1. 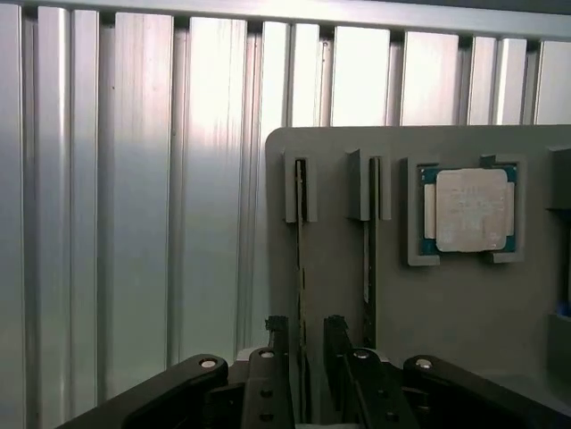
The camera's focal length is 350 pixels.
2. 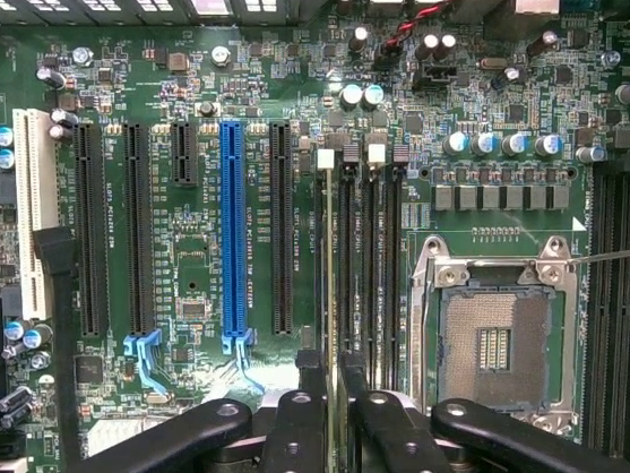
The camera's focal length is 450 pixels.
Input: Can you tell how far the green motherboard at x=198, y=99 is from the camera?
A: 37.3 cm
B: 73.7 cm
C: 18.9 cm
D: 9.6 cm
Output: C
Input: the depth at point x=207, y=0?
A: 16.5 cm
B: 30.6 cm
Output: A
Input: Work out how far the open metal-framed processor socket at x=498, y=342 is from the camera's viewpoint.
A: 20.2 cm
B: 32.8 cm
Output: A
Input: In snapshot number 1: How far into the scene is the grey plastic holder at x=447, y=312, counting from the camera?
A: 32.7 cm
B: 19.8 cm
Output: B
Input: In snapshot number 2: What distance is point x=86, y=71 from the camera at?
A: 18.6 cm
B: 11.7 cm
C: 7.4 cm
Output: A
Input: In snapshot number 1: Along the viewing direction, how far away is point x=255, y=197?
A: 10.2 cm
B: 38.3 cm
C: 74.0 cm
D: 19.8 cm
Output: D
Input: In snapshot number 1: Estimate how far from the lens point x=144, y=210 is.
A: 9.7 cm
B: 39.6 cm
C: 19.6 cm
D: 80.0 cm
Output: C
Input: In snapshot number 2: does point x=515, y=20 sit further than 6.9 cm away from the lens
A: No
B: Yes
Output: B
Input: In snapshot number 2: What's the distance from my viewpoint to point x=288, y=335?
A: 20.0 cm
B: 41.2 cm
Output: A
